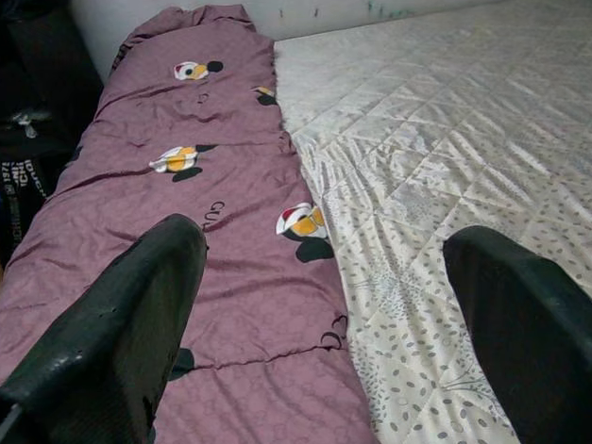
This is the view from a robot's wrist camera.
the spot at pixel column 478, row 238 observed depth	9.1 centimeters
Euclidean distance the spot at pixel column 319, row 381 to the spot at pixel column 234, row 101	69.3 centimeters
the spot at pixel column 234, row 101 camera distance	88.5 centimeters
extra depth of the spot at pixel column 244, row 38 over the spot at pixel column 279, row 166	48.0 centimeters
